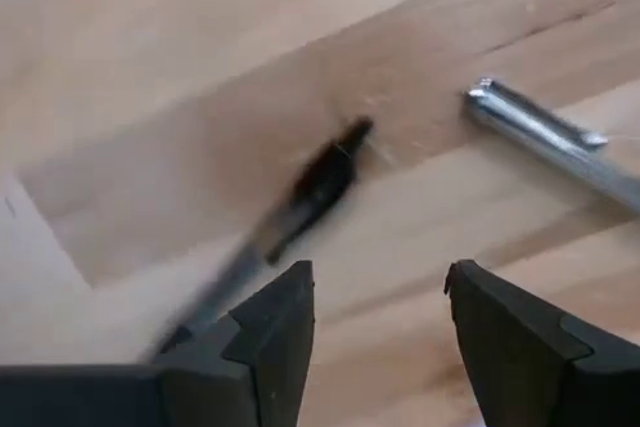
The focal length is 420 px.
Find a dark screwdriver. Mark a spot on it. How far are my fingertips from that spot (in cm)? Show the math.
Where the fingertips would meet: at (388, 276), depth ≈ 10.9 cm
Dark screwdriver: at (309, 193), depth ≈ 13.1 cm
Forward = object depth − fingertip depth = 13.1 − 10.9 = 2.2 cm
Right of the fingertips ≈ -2.3 cm
Down from the fingertips ≈ -2.2 cm
Distance = √(forward² + right² + down²) = √(2.2² + (-2.3)² + (-2.2)²) = 3.9 cm
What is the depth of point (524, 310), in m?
0.075
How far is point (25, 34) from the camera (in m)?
0.117
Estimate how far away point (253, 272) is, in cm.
14.1
